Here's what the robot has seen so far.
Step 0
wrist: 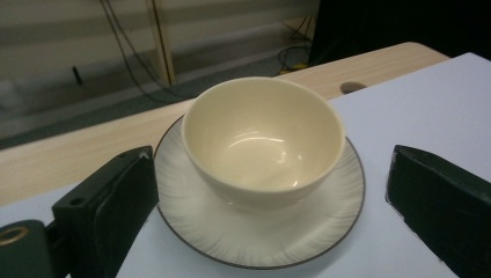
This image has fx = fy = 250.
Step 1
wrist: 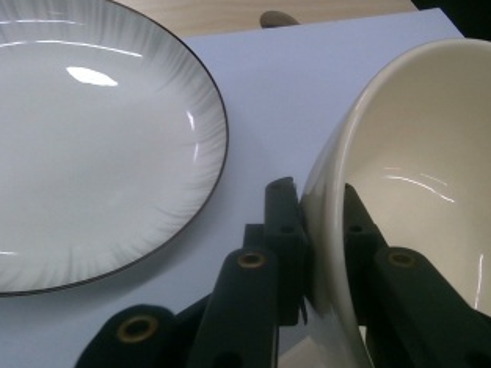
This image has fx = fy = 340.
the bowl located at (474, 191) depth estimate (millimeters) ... 124
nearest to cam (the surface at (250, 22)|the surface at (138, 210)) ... surface at (138, 210)
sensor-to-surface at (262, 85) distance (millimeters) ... 266
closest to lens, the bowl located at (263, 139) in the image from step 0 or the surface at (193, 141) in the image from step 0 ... surface at (193, 141) in the image from step 0
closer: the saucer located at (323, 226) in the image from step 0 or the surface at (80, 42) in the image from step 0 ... saucer located at (323, 226) in the image from step 0
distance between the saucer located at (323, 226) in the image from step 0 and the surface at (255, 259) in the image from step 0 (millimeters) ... 61
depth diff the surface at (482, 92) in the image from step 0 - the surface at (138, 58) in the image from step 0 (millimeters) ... -893
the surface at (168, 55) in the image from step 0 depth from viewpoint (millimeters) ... 1297
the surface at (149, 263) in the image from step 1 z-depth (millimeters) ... 185
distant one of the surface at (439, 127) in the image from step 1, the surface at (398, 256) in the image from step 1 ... surface at (439, 127) in the image from step 1
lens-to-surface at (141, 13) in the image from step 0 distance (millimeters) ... 1113
